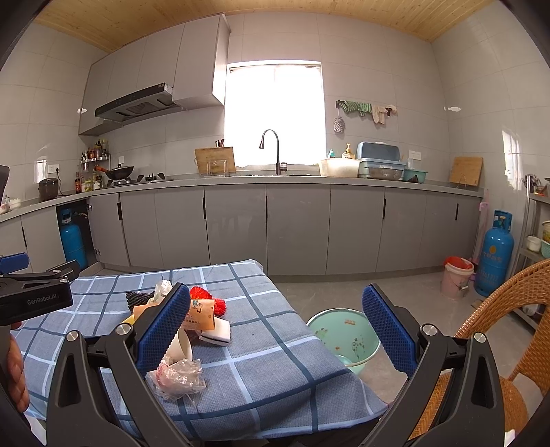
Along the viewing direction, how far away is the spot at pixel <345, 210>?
Around 138.2 centimetres.
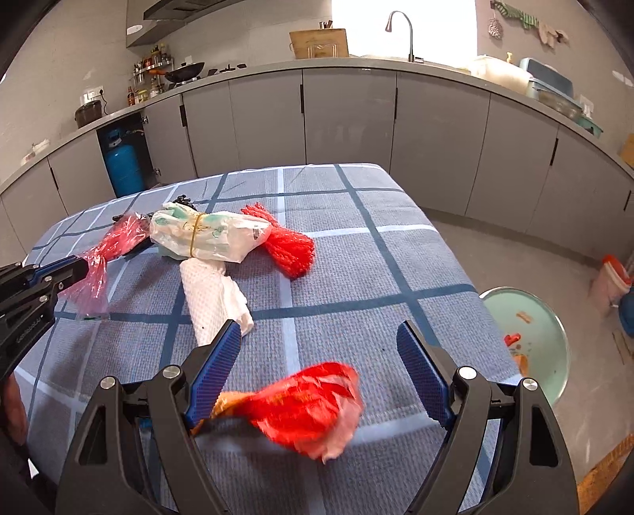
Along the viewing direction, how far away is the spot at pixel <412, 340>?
Around 9.6 centimetres.
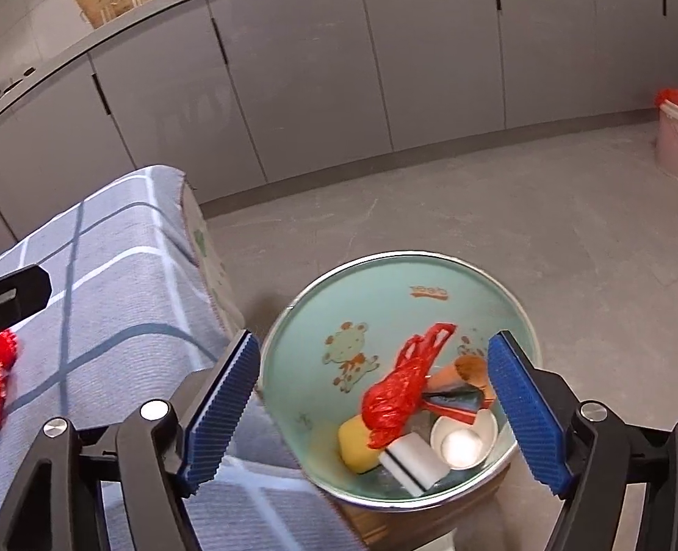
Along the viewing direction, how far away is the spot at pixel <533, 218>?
Around 91.1 centimetres.
